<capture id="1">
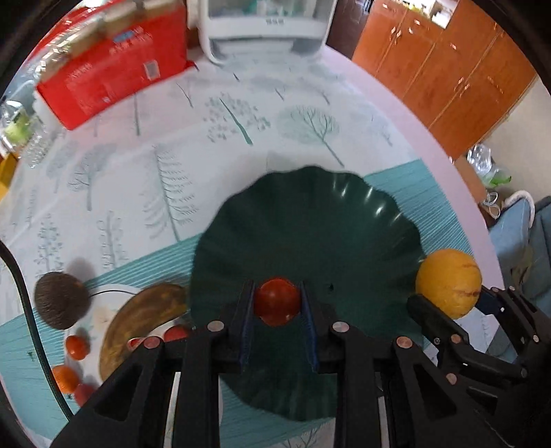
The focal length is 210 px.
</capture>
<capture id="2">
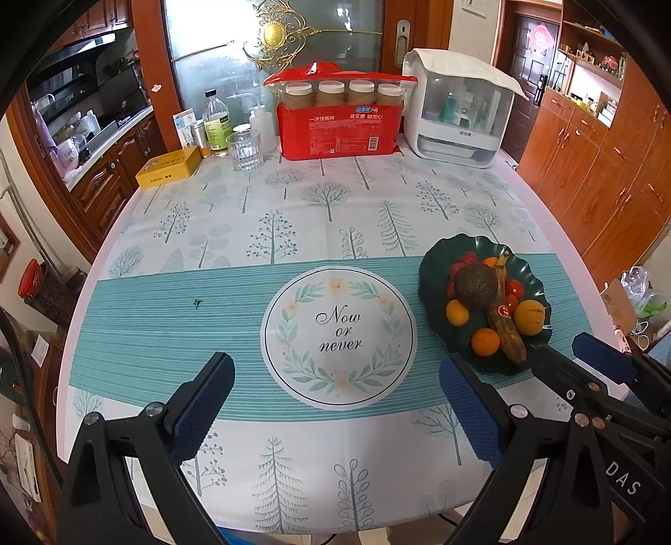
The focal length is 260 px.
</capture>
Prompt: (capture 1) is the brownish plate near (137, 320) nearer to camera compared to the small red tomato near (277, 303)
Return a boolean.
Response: false

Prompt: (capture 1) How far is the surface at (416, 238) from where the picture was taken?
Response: approx. 19.5 centimetres

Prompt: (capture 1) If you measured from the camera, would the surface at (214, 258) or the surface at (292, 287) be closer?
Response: the surface at (292, 287)

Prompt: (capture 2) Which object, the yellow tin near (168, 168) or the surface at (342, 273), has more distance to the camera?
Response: the yellow tin near (168, 168)

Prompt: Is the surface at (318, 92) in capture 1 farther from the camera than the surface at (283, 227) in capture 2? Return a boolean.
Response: false

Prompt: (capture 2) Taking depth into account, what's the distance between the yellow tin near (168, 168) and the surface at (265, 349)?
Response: approx. 55.6 centimetres

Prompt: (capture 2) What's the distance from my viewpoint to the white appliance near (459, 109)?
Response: approx. 46.7 centimetres

